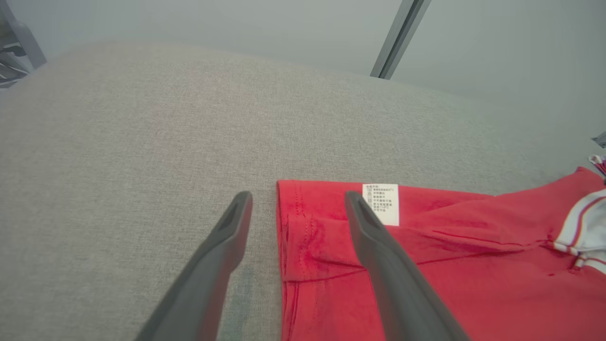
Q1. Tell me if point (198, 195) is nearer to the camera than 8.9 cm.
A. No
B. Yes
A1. A

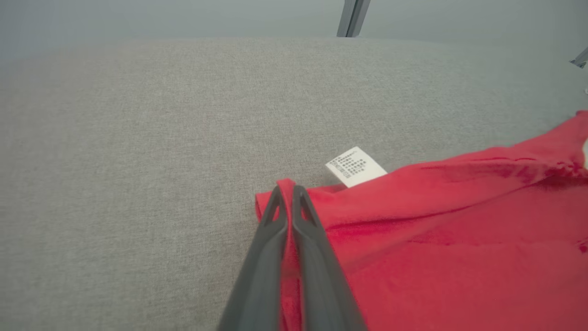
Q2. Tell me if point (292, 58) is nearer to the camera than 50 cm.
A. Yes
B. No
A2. A

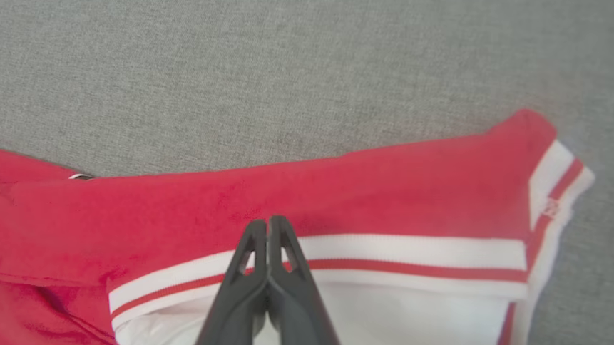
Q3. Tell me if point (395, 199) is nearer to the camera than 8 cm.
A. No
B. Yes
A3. A

